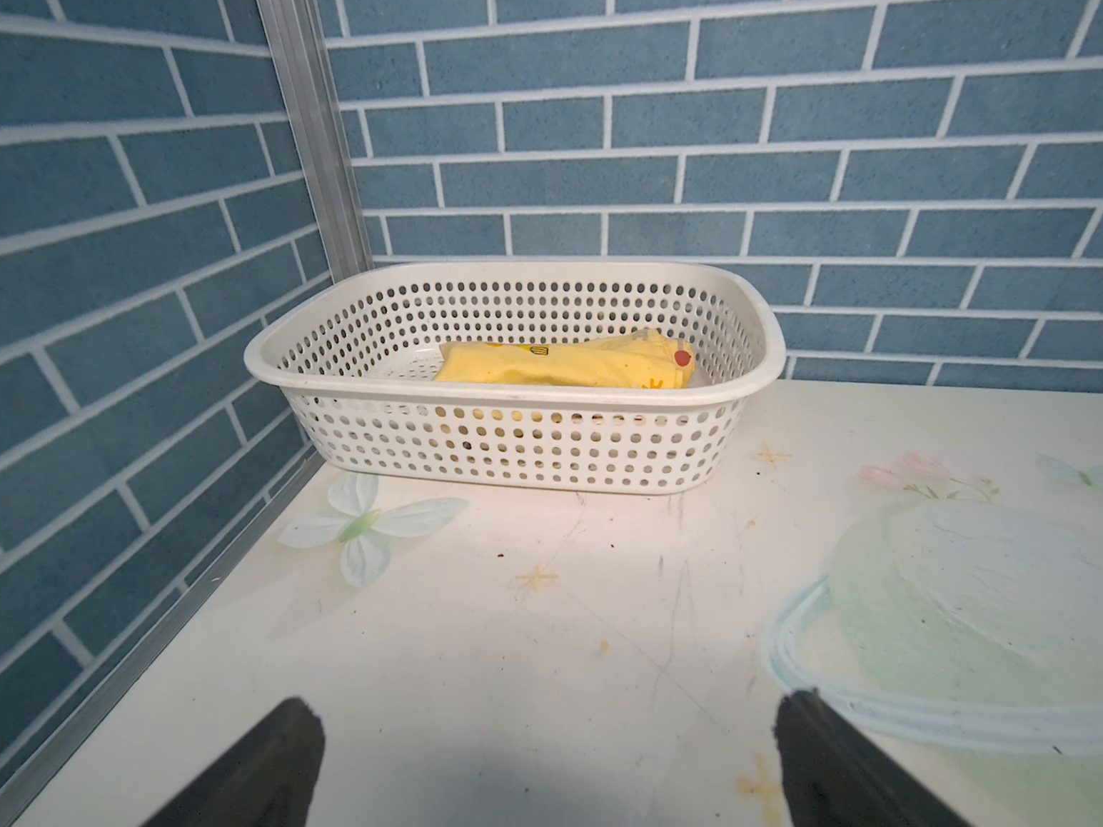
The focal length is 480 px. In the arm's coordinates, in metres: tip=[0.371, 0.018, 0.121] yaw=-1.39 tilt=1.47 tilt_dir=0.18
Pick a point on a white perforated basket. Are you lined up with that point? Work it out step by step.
White perforated basket: pixel (512, 445)
Spot straight below the gripper: below the picture
Gap right in the picture ≈ -0.023 m
Gap up in the picture ≈ 0.193 m
Picture right, in the arm's axes = (cos(yaw), sin(yaw)) = (cos(-1.39), sin(-1.39)) = (0.180, -0.984)
Picture up, in the arm's axes = (-sin(yaw), cos(yaw)) = (0.984, 0.180)
Move = gap right × picture right + gap up × picture up = -0.023 × (0.180, -0.984) + 0.193 × (0.984, 0.180) = (0.186, 0.057) m
Goal = tip + move = (0.371, 0.018) + (0.186, 0.057) = (0.557, 0.075) m
Distance to move = √(0.186² + 0.057²) = 0.195 m
Lined up (within 0.02 m)? 0.195 ≥ 0.02, so no
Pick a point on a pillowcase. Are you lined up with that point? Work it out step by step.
Pillowcase: pixel (564, 362)
Spot straight below the gripper: below the picture
Gap right in the picture ≈ 0.012 m
Gap up in the picture ≈ 0.269 m
Picture right, in the arm's axes = (cos(yaw), sin(yaw)) = (cos(-1.39), sin(-1.39)) = (0.180, -0.984)
Picture up, in the arm's axes = (-sin(yaw), cos(yaw)) = (0.984, 0.180)
Move = gap right × picture right + gap up × picture up = 0.012 × (0.180, -0.984) + 0.269 × (0.984, 0.180) = (0.267, 0.037) m
Goal = tip + move = (0.371, 0.018) + (0.267, 0.037) = (0.638, 0.055) m
Distance to move = √(0.267² + 0.037²) = 0.270 m
Lined up (within 0.02 m)? 0.270 ≥ 0.02, so no
